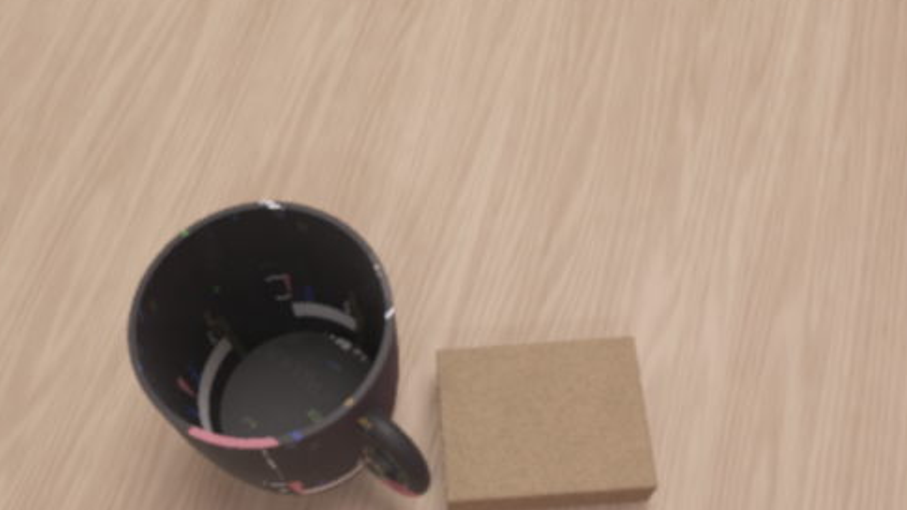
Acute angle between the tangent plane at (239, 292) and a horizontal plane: 86°
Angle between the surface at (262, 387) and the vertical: 90°
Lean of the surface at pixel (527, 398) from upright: 90°
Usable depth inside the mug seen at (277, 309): 10.2 cm
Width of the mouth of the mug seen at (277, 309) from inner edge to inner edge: 8.9 cm
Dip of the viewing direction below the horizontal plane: 63°
